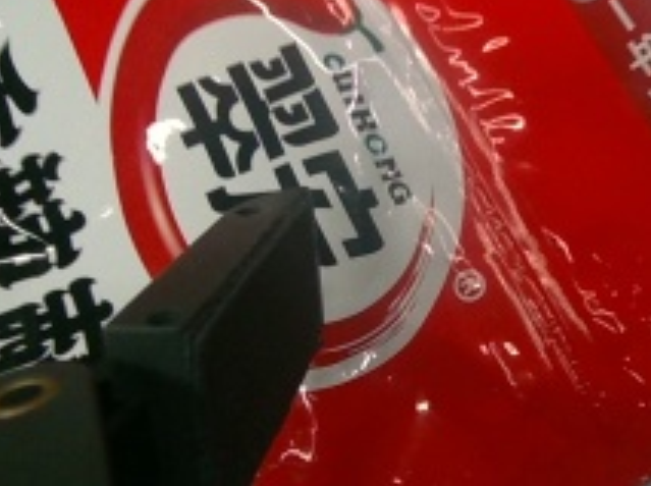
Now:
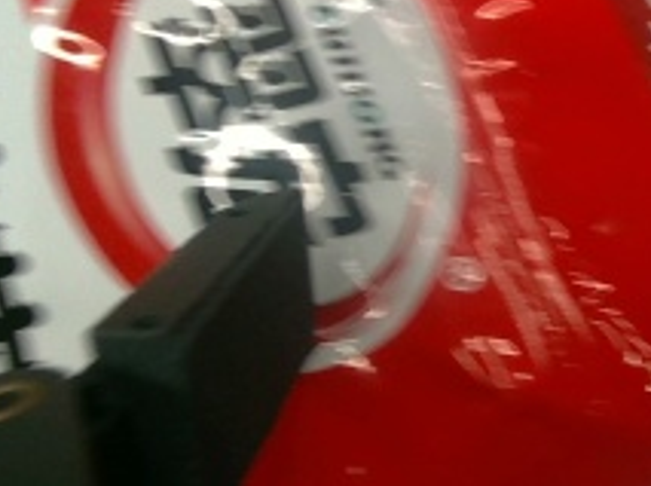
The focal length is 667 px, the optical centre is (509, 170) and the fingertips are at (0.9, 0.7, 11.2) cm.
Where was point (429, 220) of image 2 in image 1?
[435, 238]
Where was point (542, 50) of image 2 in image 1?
[529, 79]
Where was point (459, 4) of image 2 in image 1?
[452, 47]
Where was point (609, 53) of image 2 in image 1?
[592, 75]
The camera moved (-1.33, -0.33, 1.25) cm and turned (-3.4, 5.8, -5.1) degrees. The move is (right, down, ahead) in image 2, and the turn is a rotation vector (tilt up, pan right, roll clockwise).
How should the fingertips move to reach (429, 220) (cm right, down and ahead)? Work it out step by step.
Match in image 1: (435, 238)
Lens distortion: small
Without the rotation = (435, 238) rotated by (3.4, -5.8, 5.1) degrees = (362, 189)
Parallax in x = 362 - 429 = -67 px
Pixels from centre = 362 - 509 = -147 px
Depth = (focal length · move right - pixels from centre · move ahead) / parallax = (667 · (-1.33) - (-147) · 1.25) / (-67) = (-887.11 - (-183.75)) / (-67) = -703.36 / (-67) = 10.5 cm
Right of the camera = (x - centre x) · depth / focal length = (429 - 509) · 10.5 / 667 = -1.3 cm
Down from the camera = (y - centre y) · depth / focal length = (220 - 170) · 10.5 / 667 = 0.8 cm
Offset = (right, down, depth) - fingertips = (-1.3, 0.8, 10.5) - (0.9, 0.7, 11.2) = (-2.2, 0.1, -0.7) cm
Between the fingers? maybe
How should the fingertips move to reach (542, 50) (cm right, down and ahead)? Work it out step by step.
Match in image 1: (529, 79)
Lens distortion: small
Without the rotation = (529, 79) rotated by (3.4, -5.8, 5.1) degrees = (471, 37)
Parallax in x = 471 - 542 = -71 px
Pixels from centre = 471 - 509 = -38 px
Depth = (focal length · move right - pixels from centre · move ahead) / parallax = (667 · (-1.33) - (-38) · 1.25) / (-71) = (-887.11 - (-47.5)) / (-71) = -839.61 / (-71) = 11.8 cm
Right of the camera = (x - centre x) · depth / focal length = (542 - 509) · 11.8 / 667 = 0.6 cm
Down from the camera = (y - centre y) · depth / focal length = (50 - 170) · 11.8 / 667 = -2.1 cm
Offset = (right, down, depth) - fingertips = (0.6, -2.1, 11.8) - (0.9, 0.7, 11.2) = (-0.3, -2.8, 0.6) cm
Between the fingers? no
